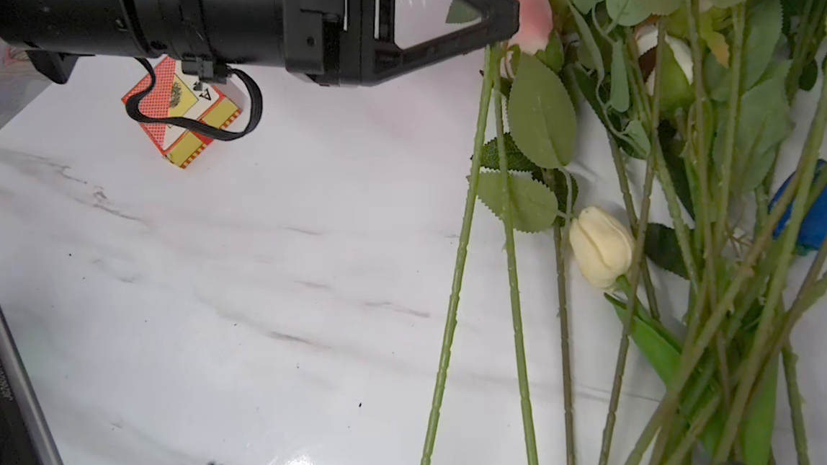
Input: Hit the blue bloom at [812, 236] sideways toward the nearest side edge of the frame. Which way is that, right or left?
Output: right
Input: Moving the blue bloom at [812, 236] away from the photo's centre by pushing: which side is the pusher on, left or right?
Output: left
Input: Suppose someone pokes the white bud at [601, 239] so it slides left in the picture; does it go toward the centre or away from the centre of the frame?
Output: toward the centre
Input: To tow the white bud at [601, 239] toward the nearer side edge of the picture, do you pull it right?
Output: yes
